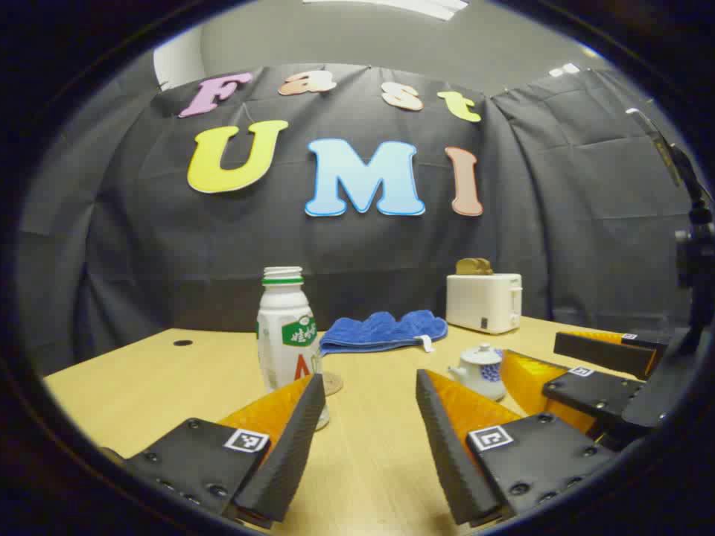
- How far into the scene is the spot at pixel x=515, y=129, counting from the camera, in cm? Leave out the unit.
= 76.2
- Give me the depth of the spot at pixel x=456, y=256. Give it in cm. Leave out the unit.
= 73.2
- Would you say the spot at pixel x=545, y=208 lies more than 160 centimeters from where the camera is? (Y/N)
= N.
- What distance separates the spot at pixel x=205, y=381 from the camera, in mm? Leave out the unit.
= 362
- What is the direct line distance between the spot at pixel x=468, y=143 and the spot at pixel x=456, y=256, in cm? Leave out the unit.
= 55.8
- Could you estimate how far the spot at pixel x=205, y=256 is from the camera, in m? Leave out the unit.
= 0.702
